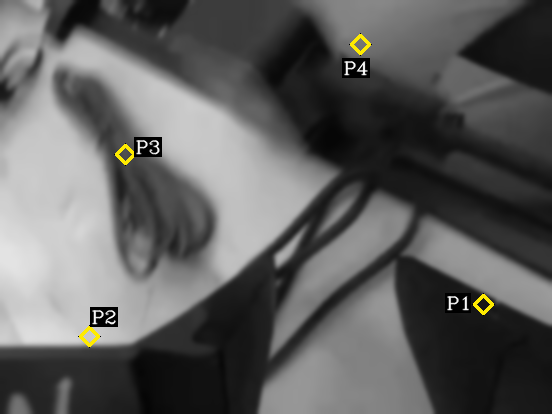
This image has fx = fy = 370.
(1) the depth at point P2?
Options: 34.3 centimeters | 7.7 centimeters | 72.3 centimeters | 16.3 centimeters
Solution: 16.3 centimeters
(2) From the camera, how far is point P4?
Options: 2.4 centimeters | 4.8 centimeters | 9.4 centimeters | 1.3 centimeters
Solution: 9.4 centimeters
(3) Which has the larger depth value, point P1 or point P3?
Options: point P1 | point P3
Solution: point P3
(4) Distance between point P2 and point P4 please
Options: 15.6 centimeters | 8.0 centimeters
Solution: 15.6 centimeters
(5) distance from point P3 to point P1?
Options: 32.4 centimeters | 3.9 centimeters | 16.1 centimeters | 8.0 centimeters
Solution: 16.1 centimeters
